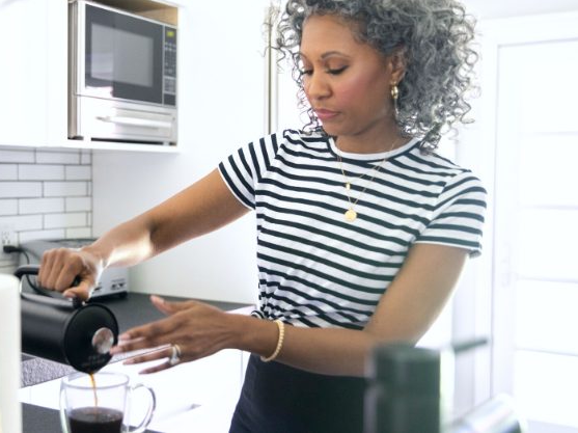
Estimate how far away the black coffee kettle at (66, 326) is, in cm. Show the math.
Endpoints: (18, 267), (105, 365)
True span ≈ 15.7 cm
Span in pixels = √((105 - 18)² + (365 - 267)²) = 131 px
Focal length ≈ 820 px
Depth = focal length × true span / span in pixels = 820 × 15.7 / 131 = 98.3 cm
